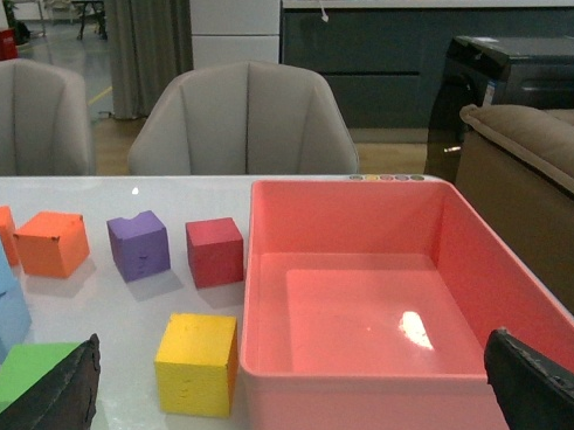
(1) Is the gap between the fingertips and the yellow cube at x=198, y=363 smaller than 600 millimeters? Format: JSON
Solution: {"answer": true}
